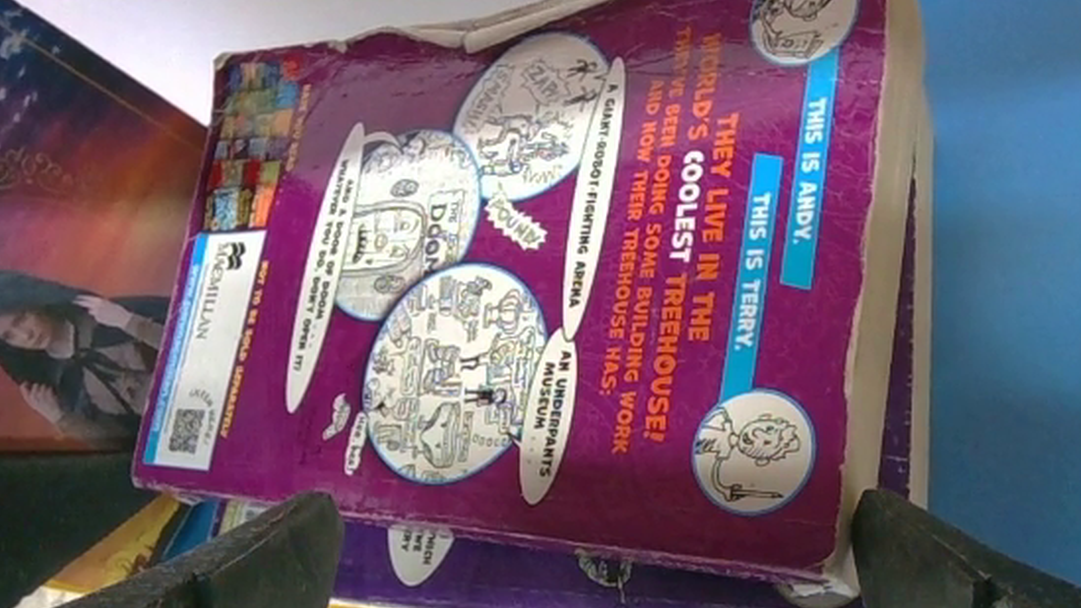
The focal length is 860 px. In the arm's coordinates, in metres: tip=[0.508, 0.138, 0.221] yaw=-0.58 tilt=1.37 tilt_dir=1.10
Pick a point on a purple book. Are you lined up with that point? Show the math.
Purple book: pixel (532, 317)
Going straight down, the gripper lands at: (625, 529)
Error right in the picture ~ -0.018 m
Error up in the picture ~ 0.048 m
Picture right, in the arm's axes = (cos(yaw), sin(yaw)) = (cos(-0.58), sin(-0.58)) = (0.836, -0.548)
Picture up, in the arm's axes = (-sin(yaw), cos(yaw)) = (0.548, 0.836)
Move = error right * picture right + error up * picture up = -0.018 * (0.836, -0.548) + 0.048 * (0.548, 0.836) = (0.011, 0.050) m
New position = tip + move = (0.508, 0.138) + (0.011, 0.050) = (0.519, 0.188) m
Distance to move = sqrt(0.011**2 + 0.050**2) = 0.051 m
Lined up (within 0.02 m)? 0.051 >= 0.02, so no
